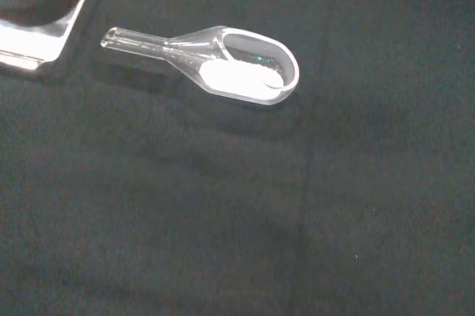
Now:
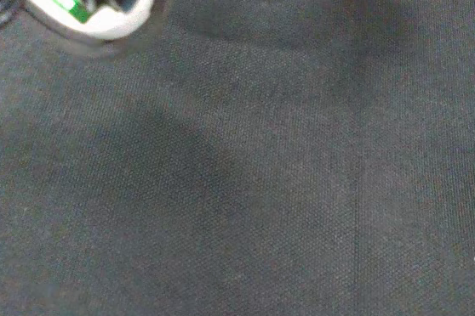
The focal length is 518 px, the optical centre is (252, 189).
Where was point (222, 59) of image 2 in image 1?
[240, 138]
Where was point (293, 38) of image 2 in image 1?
[279, 128]
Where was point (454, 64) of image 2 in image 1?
[365, 146]
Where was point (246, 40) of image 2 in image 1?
[253, 128]
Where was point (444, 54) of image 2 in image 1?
[360, 141]
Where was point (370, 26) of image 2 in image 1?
[322, 123]
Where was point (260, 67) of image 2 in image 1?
[260, 144]
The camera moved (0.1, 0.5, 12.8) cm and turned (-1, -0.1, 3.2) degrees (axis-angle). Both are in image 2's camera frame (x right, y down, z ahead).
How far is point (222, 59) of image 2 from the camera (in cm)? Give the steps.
In image 1: (240, 138)
Lens distortion: small
Corrected for the turn = (240, 138) rotated by (1, 0.1, -3.2) degrees = (238, 130)
Disparity in y = 130 - 59 = 71 px
Pixels from centre = 130 - 189 = -59 px
Depth = (focal length * move down - pixels from centre * move ahead) / disparity = (518 * 0.5 - (-59) * 12.8) / 71 = (259 - (-755.2)) / 71 = 1014.2 / 71 = 14.3 cm
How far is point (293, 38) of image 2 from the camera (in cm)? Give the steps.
In image 1: (279, 128)
Lens distortion: small
Corrected for the turn = (279, 128) rotated by (1, 0.1, -3.2) degrees = (276, 117)
Disparity in y = 117 - 38 = 79 px
Pixels from centre = 117 - 189 = -72 px
Depth = (focal length * move down - pixels from centre * move ahead) / disparity = (518 * 0.5 - (-72) * 12.8) / 79 = (259 - (-921.6)) / 79 = 1180.6 / 79 = 14.9 cm
